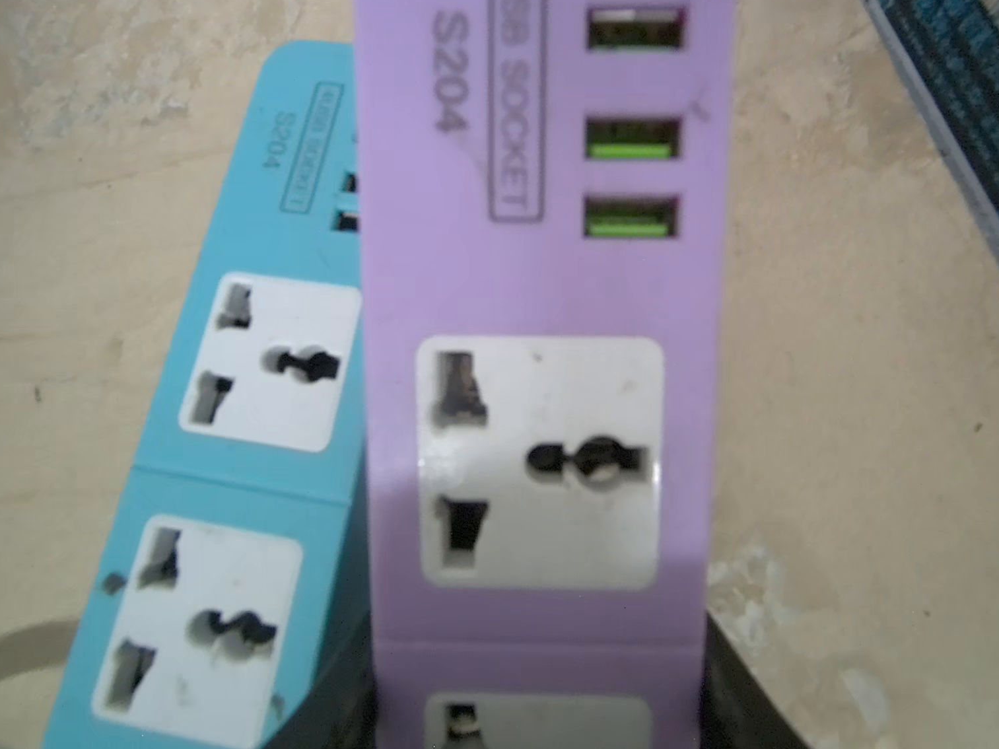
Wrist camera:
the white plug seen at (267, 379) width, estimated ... 34 mm
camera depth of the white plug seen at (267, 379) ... 97 mm
